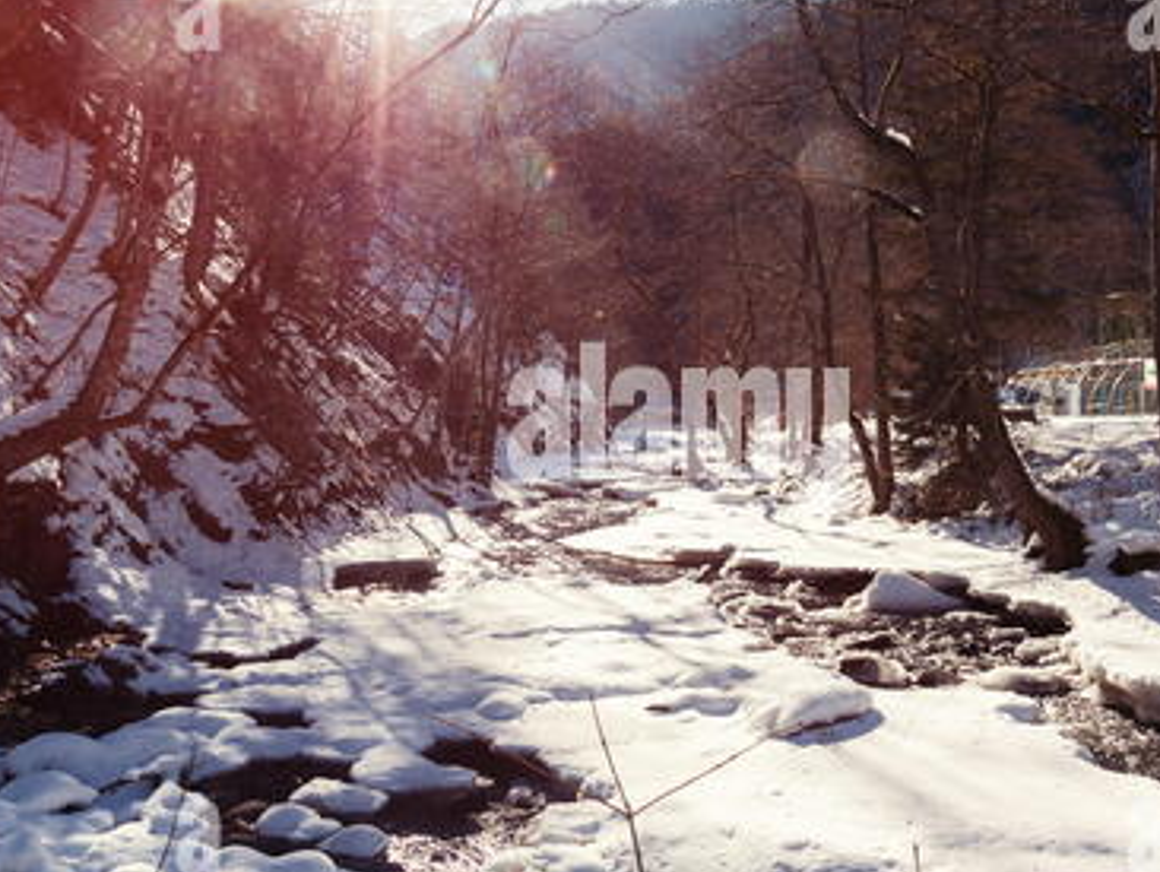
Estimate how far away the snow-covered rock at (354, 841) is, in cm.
435.5
